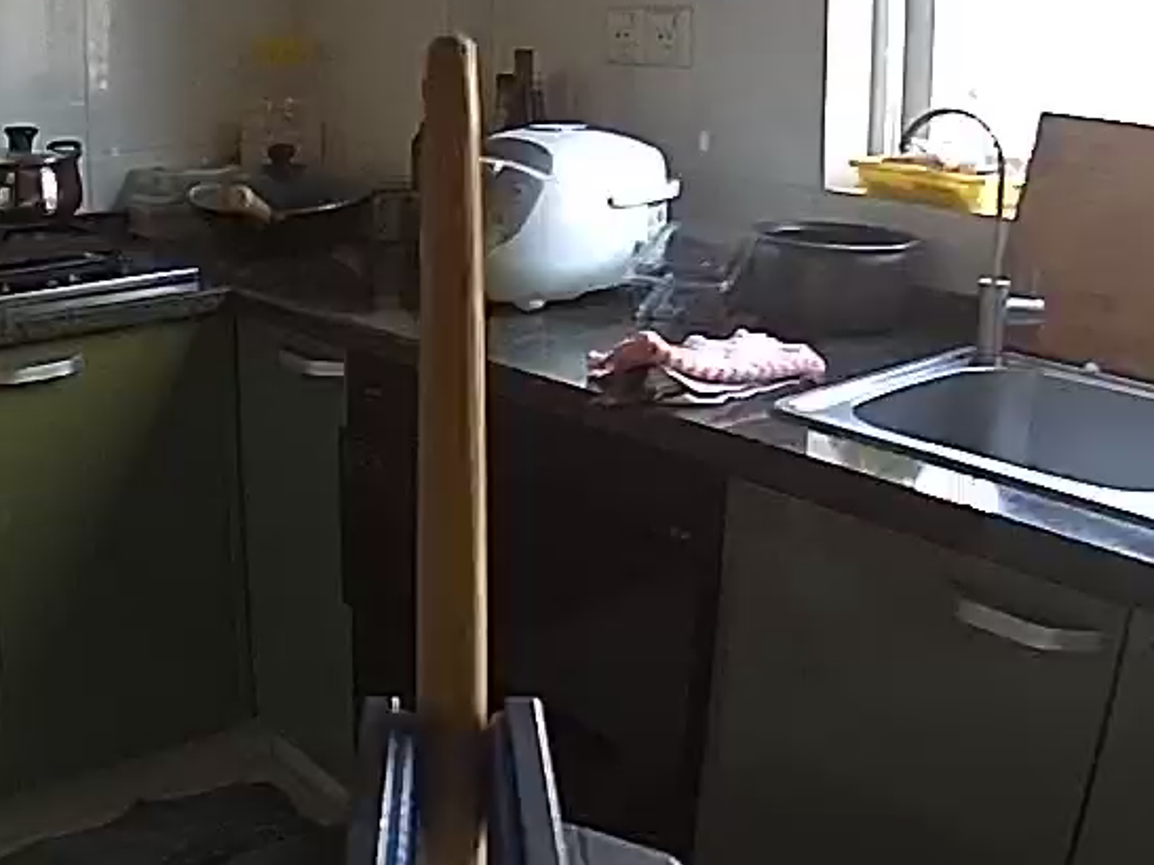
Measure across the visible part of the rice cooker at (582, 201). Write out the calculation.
True size: about 21.7 cm
Opposite edges: (582, 125), (582, 294)
Size in the image = 294 - 125 = 169 px
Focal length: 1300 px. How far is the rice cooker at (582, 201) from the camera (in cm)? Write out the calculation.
Depth = focal length * true size / size in the image = 1300 * 21.7 / 169 = 166.9 cm
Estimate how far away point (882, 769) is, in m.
1.050
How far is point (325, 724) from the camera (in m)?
1.849
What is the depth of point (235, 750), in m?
1.987
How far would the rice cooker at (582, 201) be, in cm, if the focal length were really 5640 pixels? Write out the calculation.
Depth = focal length * true size / size in the image = 5640 * 21.7 / 169 = 724.2 cm
